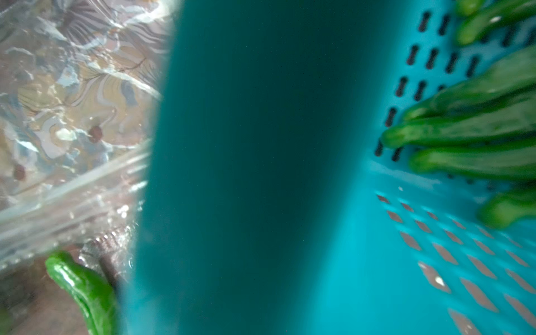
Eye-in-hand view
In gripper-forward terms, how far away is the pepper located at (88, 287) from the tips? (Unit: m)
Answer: The pepper located at (88, 287) lies ahead of the gripper tips, along the gripper axis, by 0.006 m.
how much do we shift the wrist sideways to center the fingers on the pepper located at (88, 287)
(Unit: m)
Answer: The horizontal offset in the image from the tool tip to the pepper located at (88, 287) is 0.104 m to the left.
